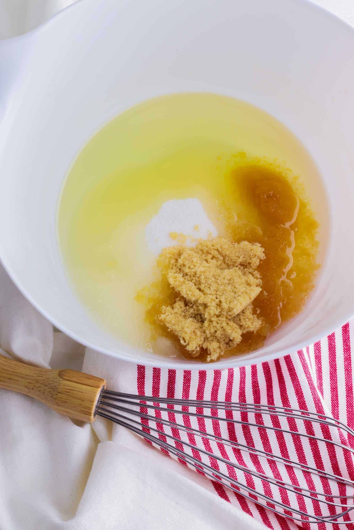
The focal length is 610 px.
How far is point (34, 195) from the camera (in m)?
0.37
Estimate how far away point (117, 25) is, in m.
0.35
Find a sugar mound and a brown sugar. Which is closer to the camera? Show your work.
Sugar mound: at (178, 224), depth ≈ 39.4 cm
Brown sugar: at (212, 295), depth ≈ 33.9 cm
Compare the depths: 33.9 < 39.4
Closer to the camera: brown sugar
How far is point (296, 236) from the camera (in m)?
0.39
